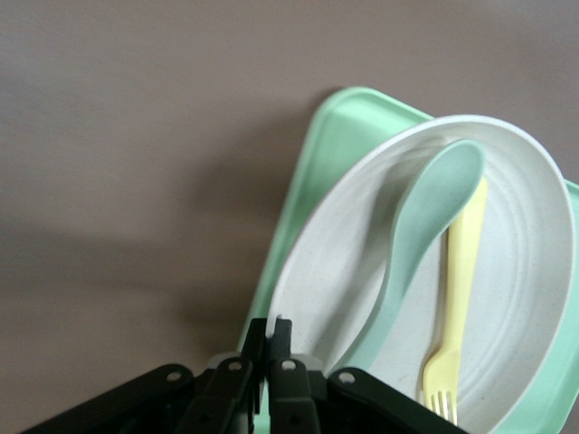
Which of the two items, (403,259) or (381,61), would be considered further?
(381,61)

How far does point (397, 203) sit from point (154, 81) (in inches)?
5.85

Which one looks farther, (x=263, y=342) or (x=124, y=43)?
(x=124, y=43)

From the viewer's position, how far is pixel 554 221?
0.197 metres

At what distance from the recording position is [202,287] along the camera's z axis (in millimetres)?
229

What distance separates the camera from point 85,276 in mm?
205

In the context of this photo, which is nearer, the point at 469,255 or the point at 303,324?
the point at 303,324

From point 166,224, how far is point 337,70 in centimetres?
14.7

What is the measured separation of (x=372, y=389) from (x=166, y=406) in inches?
2.47

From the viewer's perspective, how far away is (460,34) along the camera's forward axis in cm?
25.0

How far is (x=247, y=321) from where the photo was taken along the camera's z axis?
24.2 cm

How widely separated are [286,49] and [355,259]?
5.40 inches

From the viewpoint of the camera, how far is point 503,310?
218 millimetres

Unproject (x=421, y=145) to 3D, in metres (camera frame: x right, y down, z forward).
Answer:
(0.060, -0.035, 0.163)

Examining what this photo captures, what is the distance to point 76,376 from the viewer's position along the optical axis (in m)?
0.215

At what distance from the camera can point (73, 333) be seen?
21.0 centimetres

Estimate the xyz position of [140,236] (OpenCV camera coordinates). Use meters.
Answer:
(-0.091, 0.009, 0.210)

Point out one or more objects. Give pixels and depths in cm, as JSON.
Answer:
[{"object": "plate", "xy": [326, 299], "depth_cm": 16.6}]
